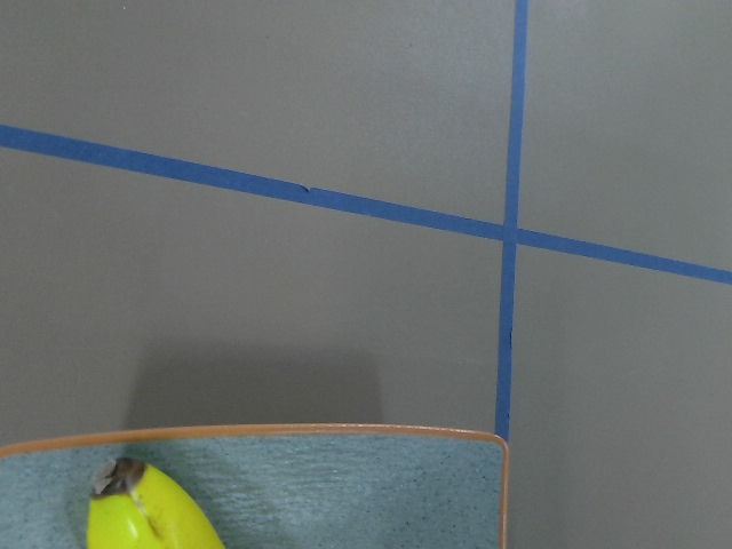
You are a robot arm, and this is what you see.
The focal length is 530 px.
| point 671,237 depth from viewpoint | 0.396 meters |
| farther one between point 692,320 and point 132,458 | Point 692,320 |
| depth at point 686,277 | 0.399 meters |
